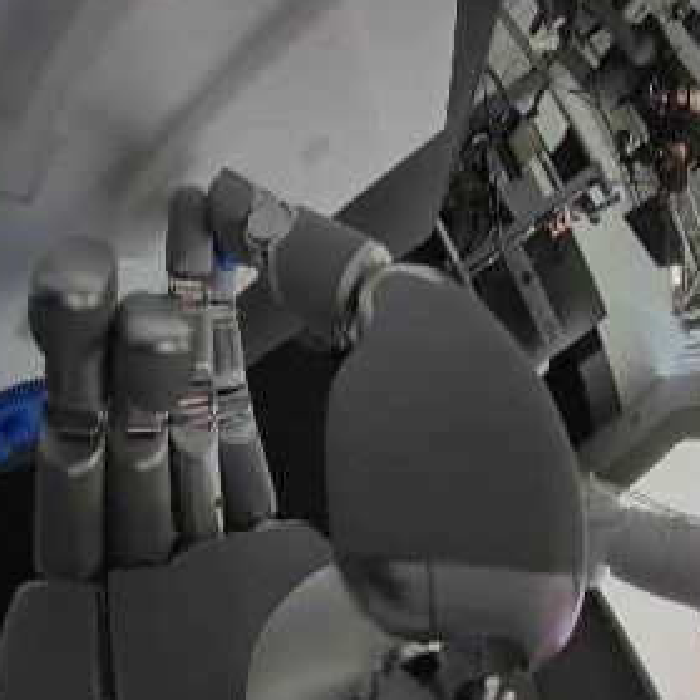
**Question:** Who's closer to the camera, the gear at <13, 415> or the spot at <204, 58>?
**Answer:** The spot at <204, 58>.

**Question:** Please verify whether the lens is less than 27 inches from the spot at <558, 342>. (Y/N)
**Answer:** N.

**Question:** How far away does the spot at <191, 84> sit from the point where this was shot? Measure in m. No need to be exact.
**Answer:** ~0.08 meters.

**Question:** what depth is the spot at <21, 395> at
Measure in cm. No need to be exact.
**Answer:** ~14 centimeters.

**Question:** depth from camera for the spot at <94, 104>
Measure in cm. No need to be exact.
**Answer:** ~6 centimeters.

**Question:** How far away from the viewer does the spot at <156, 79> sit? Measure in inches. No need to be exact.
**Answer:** ~3 inches.

